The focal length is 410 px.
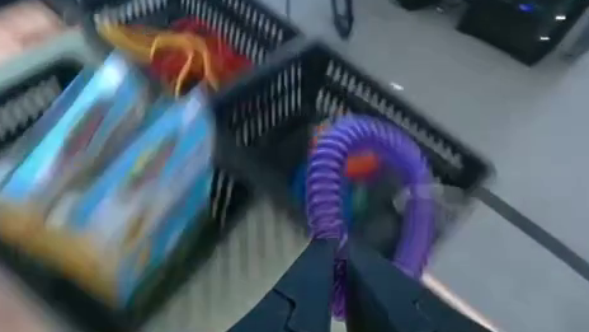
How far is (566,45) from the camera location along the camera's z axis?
85.77 inches

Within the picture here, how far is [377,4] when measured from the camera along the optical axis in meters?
2.24

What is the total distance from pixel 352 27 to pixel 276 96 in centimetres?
189.4

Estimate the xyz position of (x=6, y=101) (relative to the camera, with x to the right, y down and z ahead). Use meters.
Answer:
(-0.160, -0.036, 0.233)

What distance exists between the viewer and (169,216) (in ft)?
0.57

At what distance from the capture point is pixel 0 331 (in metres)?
0.34

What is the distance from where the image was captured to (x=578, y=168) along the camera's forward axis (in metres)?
1.77

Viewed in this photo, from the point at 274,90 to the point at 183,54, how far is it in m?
0.09

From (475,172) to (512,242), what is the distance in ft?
4.72

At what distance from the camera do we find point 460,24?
7.319 feet

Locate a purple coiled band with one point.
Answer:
(328, 187)

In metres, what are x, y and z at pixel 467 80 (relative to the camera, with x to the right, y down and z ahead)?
(0.842, -0.412, 1.991)

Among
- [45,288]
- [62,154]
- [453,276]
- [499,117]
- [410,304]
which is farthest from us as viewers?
[499,117]

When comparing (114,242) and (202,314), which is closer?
(114,242)

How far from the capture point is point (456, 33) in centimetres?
220.9

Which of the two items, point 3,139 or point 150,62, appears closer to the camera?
point 3,139

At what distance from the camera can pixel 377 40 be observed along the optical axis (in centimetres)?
205.9

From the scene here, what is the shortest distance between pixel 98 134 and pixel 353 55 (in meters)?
1.90
